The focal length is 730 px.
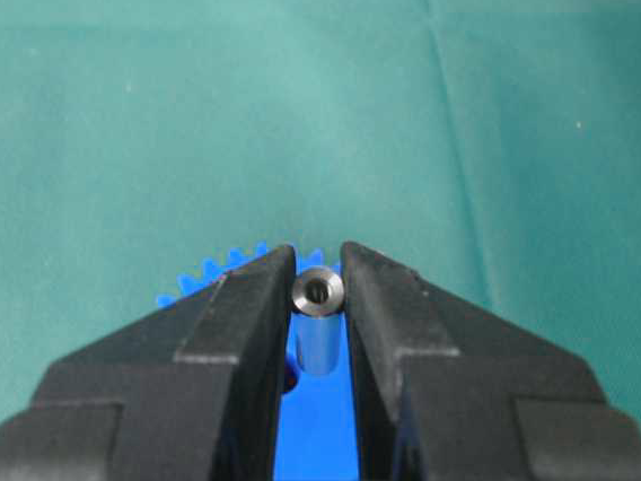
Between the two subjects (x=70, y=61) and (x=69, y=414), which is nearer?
(x=69, y=414)

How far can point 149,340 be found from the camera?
0.094 metres

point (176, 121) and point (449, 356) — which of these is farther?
point (176, 121)

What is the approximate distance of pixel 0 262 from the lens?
249 millimetres

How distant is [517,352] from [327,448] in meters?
0.134

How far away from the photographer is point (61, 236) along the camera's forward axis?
25.4 cm

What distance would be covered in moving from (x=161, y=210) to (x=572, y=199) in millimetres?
150

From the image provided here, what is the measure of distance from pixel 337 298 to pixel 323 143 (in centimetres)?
13.0

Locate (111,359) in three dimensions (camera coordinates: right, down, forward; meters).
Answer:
(-0.025, 0.014, 0.087)

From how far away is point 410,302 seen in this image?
0.360 ft

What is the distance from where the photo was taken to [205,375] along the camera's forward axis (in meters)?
0.084

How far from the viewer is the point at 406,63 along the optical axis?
29.2 centimetres

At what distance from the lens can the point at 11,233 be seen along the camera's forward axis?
0.834ft

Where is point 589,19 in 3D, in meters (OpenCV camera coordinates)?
(0.112, -0.092, 0.306)

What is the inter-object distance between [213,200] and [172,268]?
29 millimetres

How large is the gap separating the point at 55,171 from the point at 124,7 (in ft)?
0.256

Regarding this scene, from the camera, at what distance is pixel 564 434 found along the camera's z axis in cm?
7.6

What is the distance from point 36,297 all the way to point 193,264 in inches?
2.09

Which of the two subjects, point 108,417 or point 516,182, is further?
point 516,182

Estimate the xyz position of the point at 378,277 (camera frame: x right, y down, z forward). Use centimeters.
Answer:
(1.0, 0.6, 12.3)

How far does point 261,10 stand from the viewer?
11.77 inches
